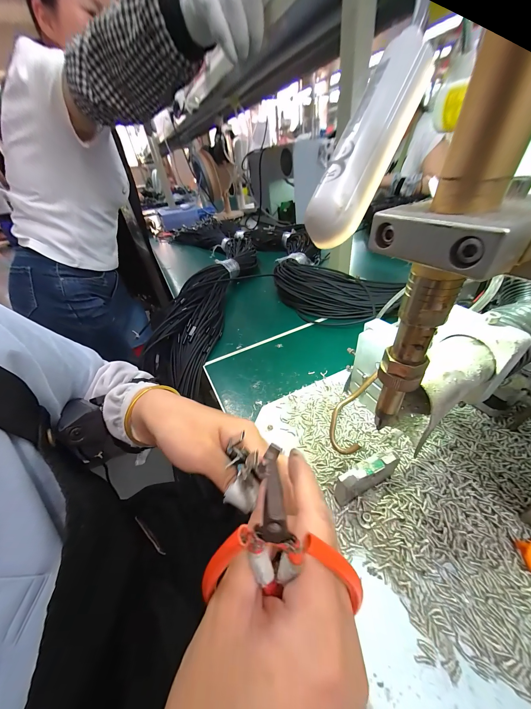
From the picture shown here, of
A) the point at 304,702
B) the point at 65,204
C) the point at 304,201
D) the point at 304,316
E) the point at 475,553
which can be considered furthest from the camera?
the point at 304,201

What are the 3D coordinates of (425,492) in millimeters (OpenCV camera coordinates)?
(126, 108, 185)

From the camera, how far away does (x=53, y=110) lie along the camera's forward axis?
46.3 cm

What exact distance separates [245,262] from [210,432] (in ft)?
1.77

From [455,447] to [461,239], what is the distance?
225 mm

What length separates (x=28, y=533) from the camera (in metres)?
0.15

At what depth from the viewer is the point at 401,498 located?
18.3 cm

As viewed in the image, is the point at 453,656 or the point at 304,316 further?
the point at 304,316

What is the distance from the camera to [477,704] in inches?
4.73

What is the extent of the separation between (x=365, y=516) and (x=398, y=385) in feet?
0.42

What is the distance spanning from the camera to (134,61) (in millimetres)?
319

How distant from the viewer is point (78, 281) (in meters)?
0.64

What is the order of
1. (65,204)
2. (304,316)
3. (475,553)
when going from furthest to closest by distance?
(65,204), (304,316), (475,553)

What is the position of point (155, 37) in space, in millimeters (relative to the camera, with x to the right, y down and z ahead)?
(-135, -389, 289)

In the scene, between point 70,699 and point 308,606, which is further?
point 70,699

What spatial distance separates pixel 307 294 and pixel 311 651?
1.387ft

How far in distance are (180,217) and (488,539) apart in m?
1.61

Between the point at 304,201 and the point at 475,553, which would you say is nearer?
the point at 475,553

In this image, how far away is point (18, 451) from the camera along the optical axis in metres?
0.15

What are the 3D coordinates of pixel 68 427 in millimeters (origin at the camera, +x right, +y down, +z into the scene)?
(-156, 58, 187)

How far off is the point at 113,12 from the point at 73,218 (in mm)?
425

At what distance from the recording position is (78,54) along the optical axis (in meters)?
0.35

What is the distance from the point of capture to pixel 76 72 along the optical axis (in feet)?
1.19
